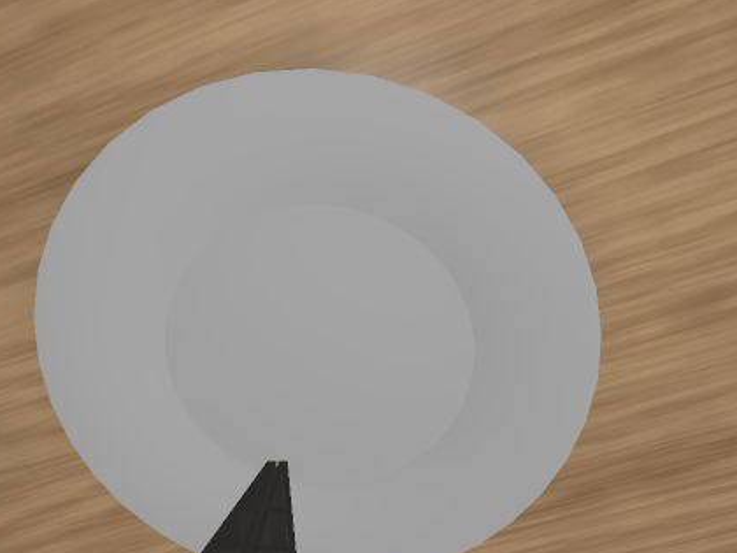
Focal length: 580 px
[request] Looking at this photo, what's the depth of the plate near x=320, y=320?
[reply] The plate near x=320, y=320 sits about 10.3 in away.
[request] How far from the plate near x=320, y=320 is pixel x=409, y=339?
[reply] About 1.6 in, straight-line.
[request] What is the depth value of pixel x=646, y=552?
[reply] Depth: 11.9 in.
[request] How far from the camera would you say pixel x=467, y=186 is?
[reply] The depth is 9.2 in.
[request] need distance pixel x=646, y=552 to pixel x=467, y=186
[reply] Just about 8.8 in.
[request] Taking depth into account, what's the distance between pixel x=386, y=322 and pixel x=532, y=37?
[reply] 5.1 in
